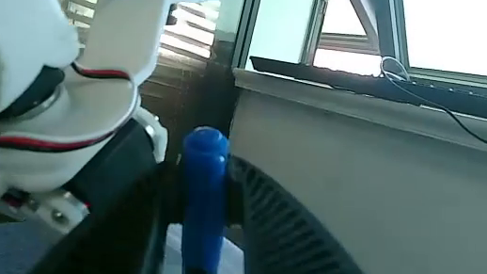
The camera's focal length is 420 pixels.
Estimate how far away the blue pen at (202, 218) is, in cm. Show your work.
Actual size ≈ 1.2 cm
Edge pixels: (183, 218), (224, 219)
Size in the image = sqrt((224 - 183)^2 + (219 - 218)^2) = 41 px
Depth = focal length * actual size / size in the image = 420 * 1.2 / 41 = 12.3 cm
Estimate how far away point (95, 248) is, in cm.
9.0
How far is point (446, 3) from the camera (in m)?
0.83
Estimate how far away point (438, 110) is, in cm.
51.3
